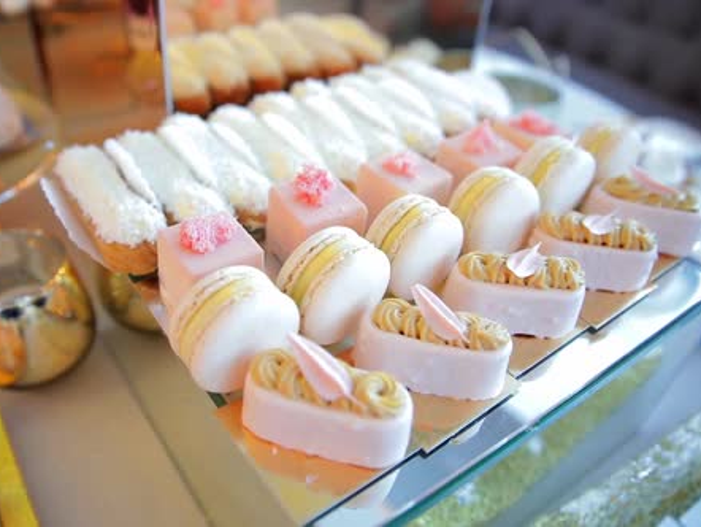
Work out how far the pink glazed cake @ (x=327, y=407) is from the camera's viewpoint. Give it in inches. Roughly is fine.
Approx. 12 inches
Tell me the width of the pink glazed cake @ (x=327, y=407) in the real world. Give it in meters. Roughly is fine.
Approx. 0.04 meters
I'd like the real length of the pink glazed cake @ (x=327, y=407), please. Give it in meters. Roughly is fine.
Approx. 0.06 meters
